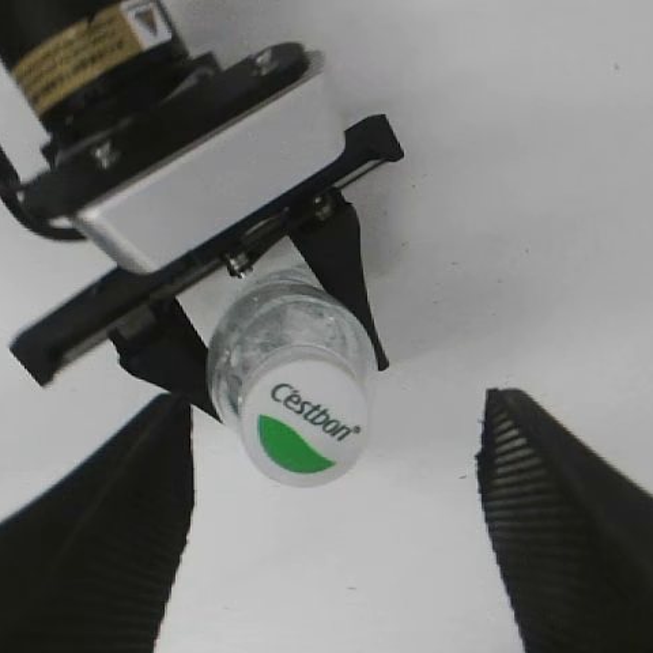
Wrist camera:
**Where's the bottle relative to the claw, left or right? Answer in a sentence.**
In this image, the bottle sits on the gripper's left.

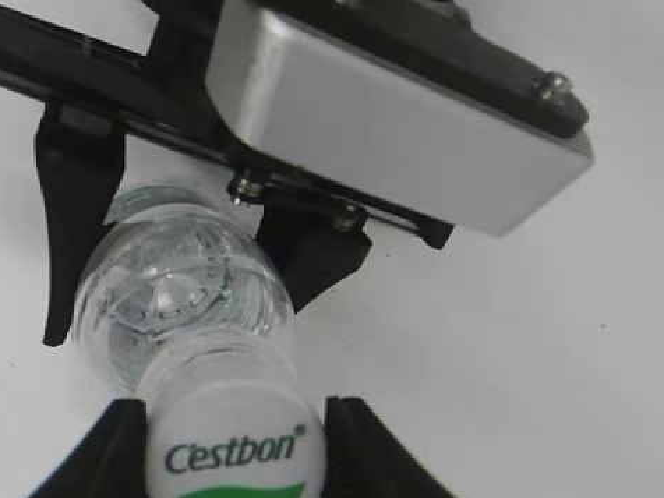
**Where's the bottle relative to the claw, left or right? Answer in a sentence.**
In this image, the bottle sits on the gripper's left.

